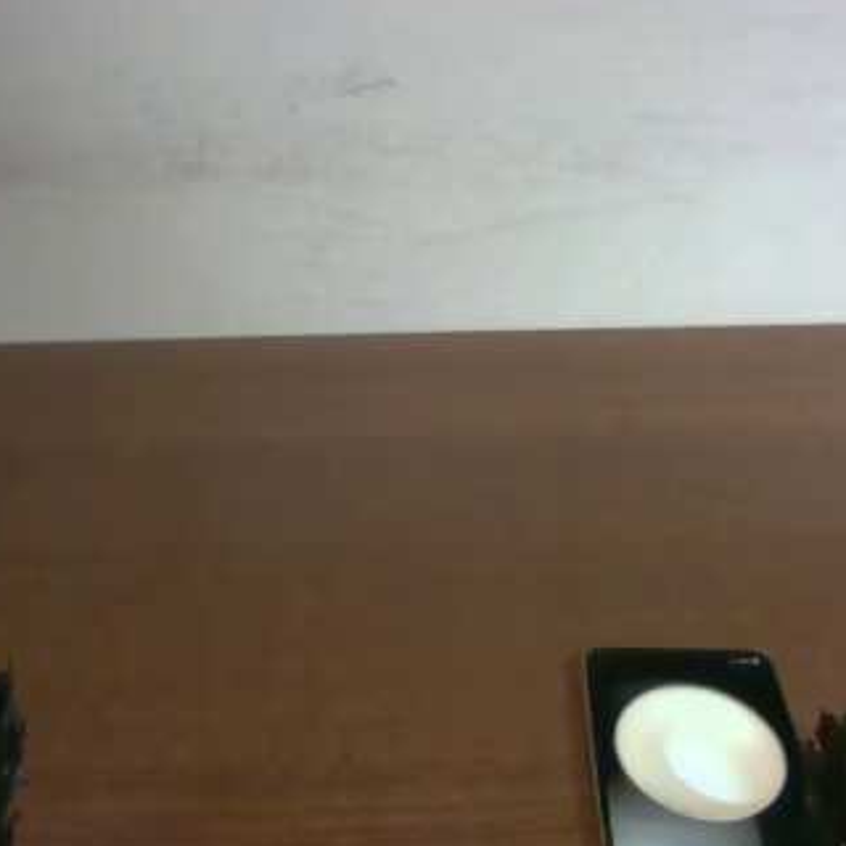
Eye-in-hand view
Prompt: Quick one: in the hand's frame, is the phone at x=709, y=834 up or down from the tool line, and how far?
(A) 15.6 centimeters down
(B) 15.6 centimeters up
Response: A

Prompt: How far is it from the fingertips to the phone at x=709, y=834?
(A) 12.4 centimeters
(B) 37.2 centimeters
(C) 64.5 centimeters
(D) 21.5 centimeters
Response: D

